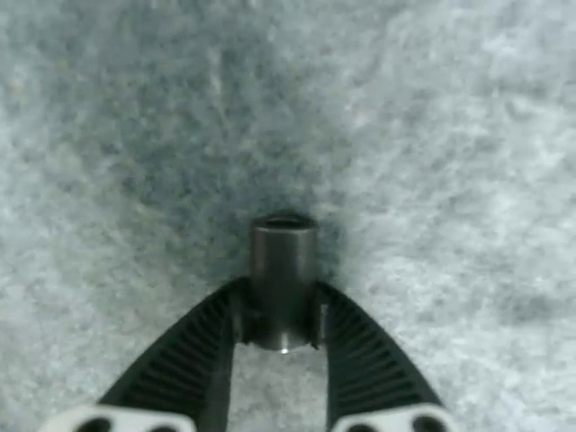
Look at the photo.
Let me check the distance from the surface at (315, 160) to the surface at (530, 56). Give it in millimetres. 55 millimetres.
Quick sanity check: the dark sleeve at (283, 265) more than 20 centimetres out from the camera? Nope.
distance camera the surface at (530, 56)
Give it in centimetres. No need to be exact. 9 centimetres.
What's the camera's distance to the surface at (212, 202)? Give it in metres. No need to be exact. 0.11 metres.
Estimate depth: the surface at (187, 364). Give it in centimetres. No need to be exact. 9 centimetres.
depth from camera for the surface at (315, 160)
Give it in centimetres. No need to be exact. 10 centimetres.
